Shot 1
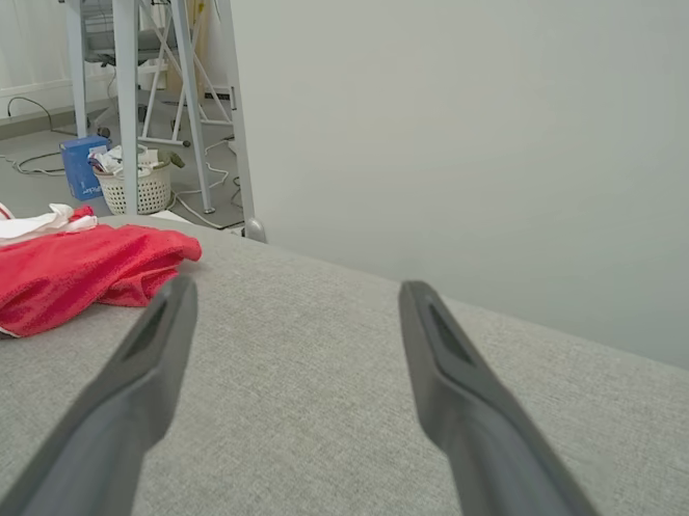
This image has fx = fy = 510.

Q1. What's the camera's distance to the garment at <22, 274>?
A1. From the viewpoint of this photo, the garment at <22, 274> is 31.1 cm away.

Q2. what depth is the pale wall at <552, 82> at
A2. The camera depth at the pale wall at <552, 82> is 47.9 cm.

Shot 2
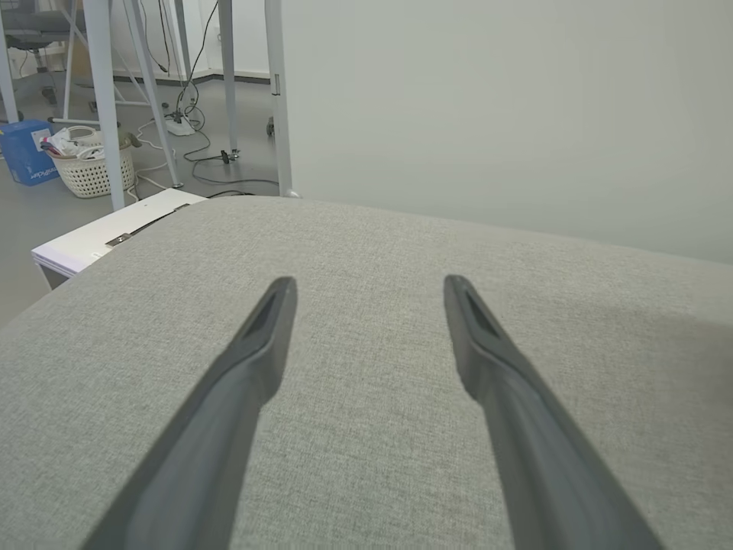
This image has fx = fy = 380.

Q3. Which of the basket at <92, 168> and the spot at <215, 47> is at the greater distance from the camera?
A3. Ranking the basket at <92, 168> and the spot at <215, 47> by depth, the farther comes out as the spot at <215, 47>.

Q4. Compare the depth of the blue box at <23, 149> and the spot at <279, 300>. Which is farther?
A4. Between the blue box at <23, 149> and the spot at <279, 300>, the object deeper in the scene is the blue box at <23, 149>.

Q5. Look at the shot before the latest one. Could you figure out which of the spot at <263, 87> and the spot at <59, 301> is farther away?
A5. Ranking the spot at <263, 87> and the spot at <59, 301> by depth, the farther comes out as the spot at <263, 87>.

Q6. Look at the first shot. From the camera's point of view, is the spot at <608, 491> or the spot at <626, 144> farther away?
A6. When the spot at <626, 144> and the spot at <608, 491> are compared by camera distance, the farther is the spot at <626, 144>.

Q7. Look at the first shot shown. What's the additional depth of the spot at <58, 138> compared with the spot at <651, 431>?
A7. The front-to-back separation from the spot at <651, 431> back to the spot at <58, 138> is 228.1 cm.

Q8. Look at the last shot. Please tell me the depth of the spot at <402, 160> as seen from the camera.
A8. Looking through the camera, the spot at <402, 160> is about 63.2 cm away.

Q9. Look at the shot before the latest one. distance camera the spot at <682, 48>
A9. From where the picture was taken, the spot at <682, 48> is about 41.4 cm away.

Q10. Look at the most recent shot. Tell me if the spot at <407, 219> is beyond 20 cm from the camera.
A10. yes

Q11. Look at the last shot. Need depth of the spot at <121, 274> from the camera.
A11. The spot at <121, 274> is at a depth of 31.7 cm.

